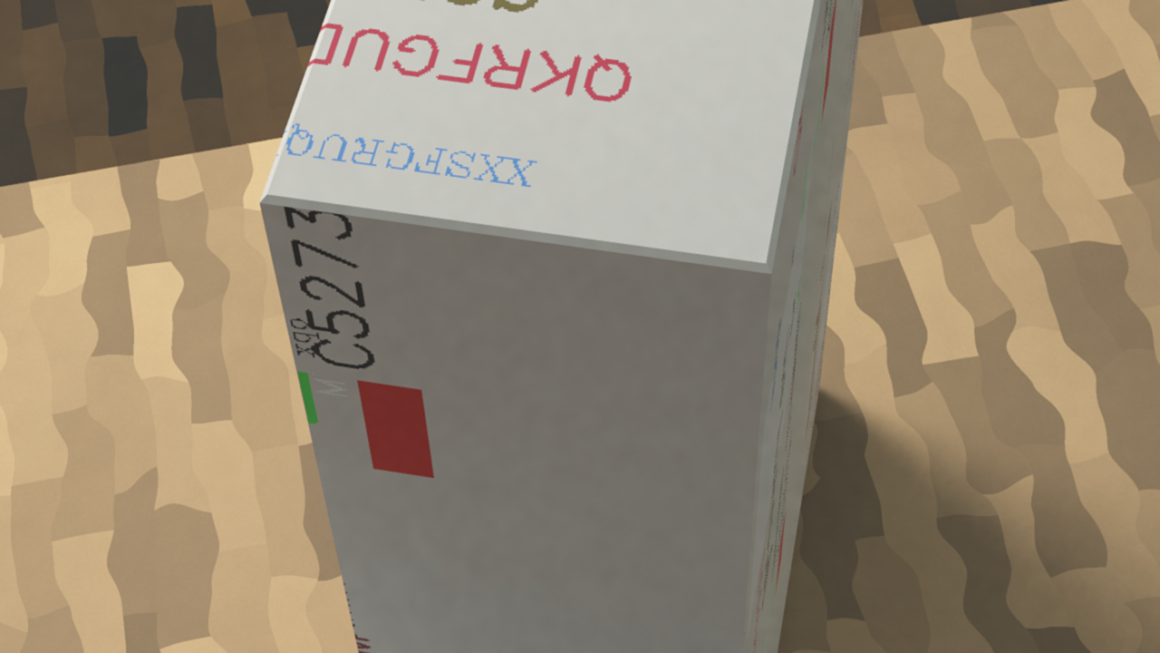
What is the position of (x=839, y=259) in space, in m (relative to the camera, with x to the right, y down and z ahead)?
(0.073, -0.019, 0.629)

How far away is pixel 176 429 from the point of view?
0.601 m

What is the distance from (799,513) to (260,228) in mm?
178

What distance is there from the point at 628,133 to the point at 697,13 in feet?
0.071

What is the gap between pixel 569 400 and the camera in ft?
0.935

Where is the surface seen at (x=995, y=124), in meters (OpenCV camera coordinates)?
(0.122, -0.059, 0.657)

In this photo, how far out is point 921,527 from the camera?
578 millimetres

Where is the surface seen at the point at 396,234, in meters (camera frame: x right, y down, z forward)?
(-0.022, -0.011, 0.263)

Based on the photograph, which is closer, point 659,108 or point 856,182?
point 659,108

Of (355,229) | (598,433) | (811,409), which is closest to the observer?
(355,229)

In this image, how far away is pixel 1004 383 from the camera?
0.603 metres

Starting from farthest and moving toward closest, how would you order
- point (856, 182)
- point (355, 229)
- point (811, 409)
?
1. point (856, 182)
2. point (811, 409)
3. point (355, 229)

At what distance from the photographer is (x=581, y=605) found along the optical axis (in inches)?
12.93

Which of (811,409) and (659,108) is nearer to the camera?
(659,108)

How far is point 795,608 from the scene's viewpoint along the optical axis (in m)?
0.565

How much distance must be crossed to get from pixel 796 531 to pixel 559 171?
1.050ft

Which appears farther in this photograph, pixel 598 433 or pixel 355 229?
pixel 598 433

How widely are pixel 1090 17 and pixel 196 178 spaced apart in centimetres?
27.4

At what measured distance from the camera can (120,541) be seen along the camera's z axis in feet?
1.905

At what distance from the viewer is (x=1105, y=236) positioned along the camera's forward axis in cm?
63.2

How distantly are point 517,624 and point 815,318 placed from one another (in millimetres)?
148

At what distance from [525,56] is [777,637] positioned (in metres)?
0.282

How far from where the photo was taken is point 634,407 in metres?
0.283
